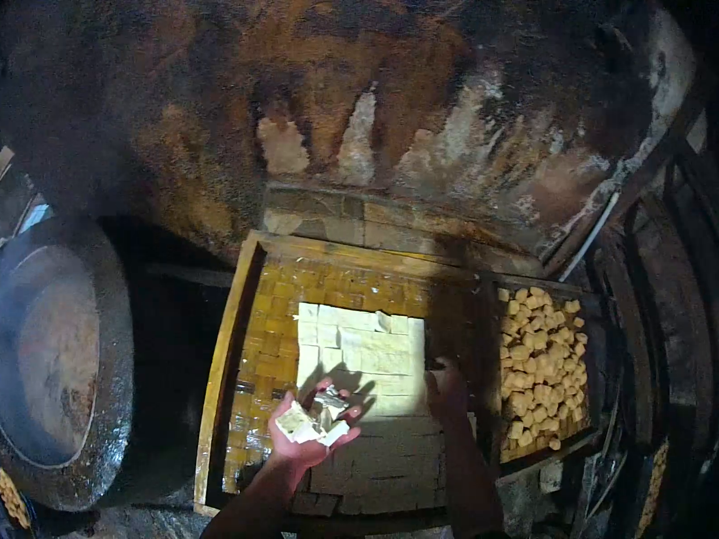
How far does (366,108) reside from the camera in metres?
0.65

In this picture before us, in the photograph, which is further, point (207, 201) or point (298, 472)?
point (207, 201)

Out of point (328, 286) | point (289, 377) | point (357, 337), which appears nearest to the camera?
point (289, 377)

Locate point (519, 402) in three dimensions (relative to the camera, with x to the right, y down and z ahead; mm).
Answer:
(462, 367, 621)

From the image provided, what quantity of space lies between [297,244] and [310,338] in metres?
0.21

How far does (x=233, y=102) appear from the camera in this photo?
609 mm

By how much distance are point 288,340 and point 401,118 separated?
633mm

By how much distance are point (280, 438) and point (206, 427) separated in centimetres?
15.2

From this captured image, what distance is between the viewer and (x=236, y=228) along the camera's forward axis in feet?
3.52

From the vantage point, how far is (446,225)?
961 millimetres

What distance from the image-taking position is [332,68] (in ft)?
1.79

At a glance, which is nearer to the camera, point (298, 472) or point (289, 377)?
point (298, 472)

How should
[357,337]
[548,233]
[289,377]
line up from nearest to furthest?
[289,377], [357,337], [548,233]

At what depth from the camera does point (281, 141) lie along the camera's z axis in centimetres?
73.7

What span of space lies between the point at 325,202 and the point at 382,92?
16.07 inches

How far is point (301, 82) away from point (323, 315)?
22.82 inches

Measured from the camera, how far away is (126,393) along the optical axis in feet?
1.46

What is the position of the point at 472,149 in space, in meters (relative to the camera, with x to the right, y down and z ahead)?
(0.360, -0.372, 0.756)

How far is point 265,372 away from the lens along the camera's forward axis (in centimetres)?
48.8

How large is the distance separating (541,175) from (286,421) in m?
1.08

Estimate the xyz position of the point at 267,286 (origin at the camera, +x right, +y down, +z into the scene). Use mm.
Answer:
(-198, 36, 571)

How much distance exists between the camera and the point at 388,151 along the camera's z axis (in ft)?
2.56
